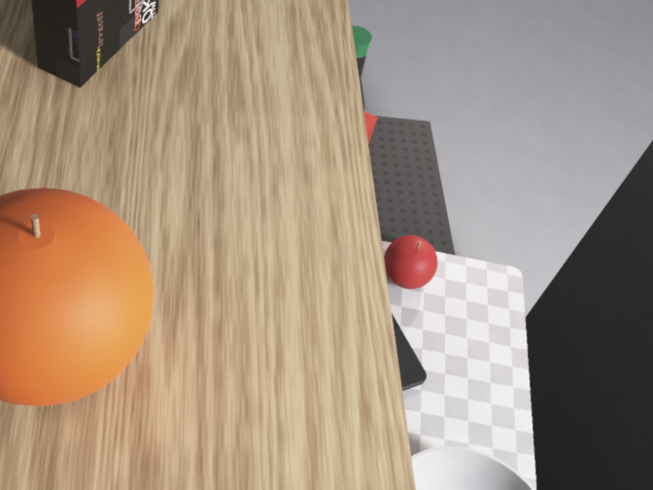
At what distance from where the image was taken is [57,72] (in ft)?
1.458

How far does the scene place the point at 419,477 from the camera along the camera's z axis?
790mm

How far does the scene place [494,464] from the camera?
78.1 cm

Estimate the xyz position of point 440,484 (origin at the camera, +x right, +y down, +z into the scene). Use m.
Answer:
(0.108, 0.227, 0.801)

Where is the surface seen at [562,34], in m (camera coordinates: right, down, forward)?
(0.663, -0.592, 2.387)

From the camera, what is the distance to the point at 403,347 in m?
0.906

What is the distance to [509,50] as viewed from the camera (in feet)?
7.532

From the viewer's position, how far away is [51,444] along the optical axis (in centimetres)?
32.7

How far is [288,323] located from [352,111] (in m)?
0.150

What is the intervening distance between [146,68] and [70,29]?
5.7cm

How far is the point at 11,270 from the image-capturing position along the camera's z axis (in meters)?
0.284

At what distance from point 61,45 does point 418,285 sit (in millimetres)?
582

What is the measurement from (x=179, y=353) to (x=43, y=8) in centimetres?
19.0

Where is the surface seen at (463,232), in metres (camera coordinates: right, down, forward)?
(0.300, -0.027, 1.859)

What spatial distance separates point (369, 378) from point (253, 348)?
0.054m

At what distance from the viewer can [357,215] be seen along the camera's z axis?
431 millimetres

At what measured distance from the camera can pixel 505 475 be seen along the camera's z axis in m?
0.782
